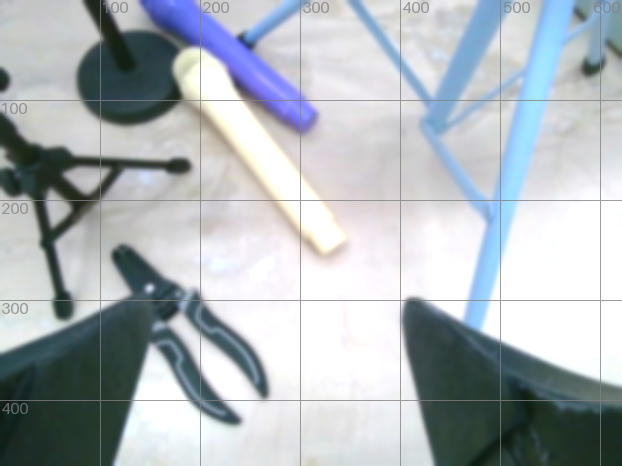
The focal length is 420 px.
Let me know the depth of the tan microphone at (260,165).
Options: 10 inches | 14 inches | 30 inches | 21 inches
14 inches
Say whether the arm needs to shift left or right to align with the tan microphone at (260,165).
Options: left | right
left
